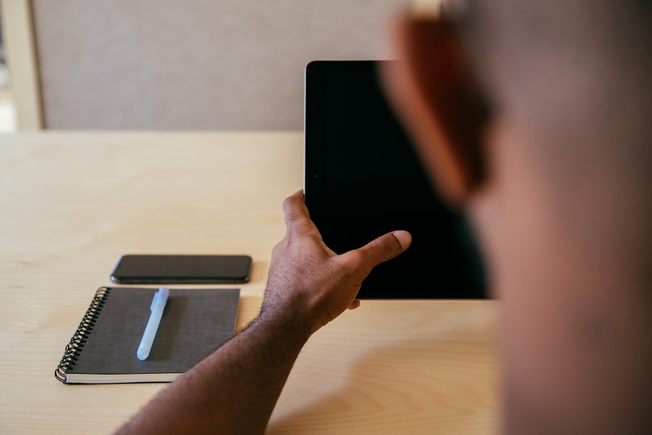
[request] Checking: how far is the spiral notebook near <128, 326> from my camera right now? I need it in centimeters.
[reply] 83.3
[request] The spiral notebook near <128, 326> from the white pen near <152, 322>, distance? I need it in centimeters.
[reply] 2.4
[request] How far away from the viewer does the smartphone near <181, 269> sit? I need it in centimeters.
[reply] 93.3
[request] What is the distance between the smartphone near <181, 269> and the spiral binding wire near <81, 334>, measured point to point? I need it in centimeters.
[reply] 14.3
